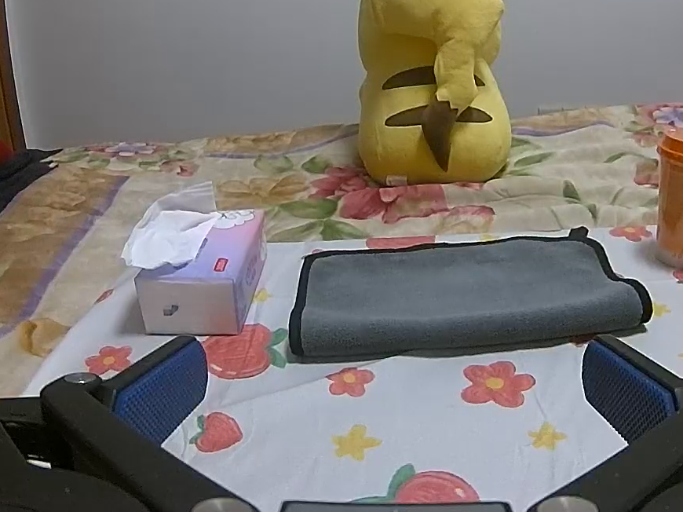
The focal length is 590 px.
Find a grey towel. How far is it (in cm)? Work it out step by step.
Pixel: (465, 295)
Edges: (291, 312), (639, 281)
Apparent span = sqrt((639 - 291)^2 + (312 - 281)^2) = 349 px
Physical span ≈ 30.5 cm
Distance from the camera = focal length * physical span / apparent span = 590 * 30.5 / 349 = 51.6 cm
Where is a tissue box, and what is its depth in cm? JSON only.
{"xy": [206, 276], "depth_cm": 46.9}
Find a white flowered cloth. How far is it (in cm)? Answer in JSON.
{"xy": [433, 417], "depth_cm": 38.6}
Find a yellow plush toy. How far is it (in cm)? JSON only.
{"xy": [433, 71], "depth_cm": 84.2}
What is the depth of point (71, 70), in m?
1.74
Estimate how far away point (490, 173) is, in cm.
89.2
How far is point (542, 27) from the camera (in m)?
1.84
